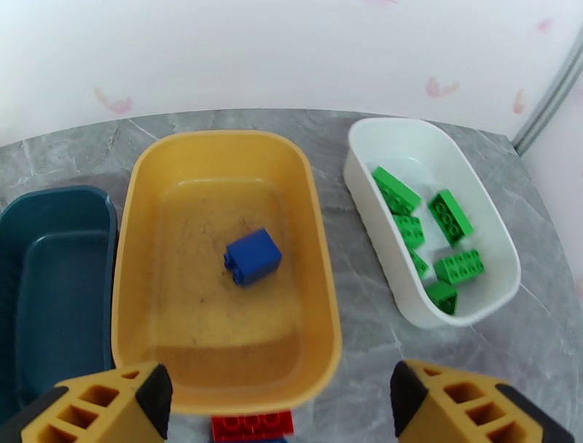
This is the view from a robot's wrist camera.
- the yellow tray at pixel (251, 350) offset from the gripper tips along pointing direction: 11.5cm
- lateral correction for the yellow tray: left
- the blue brick at pixel (253, 256) lateral offset from jaws: left by 2.6cm
- TCP to the blue brick at pixel (253, 256) along tool axis: 16.2cm
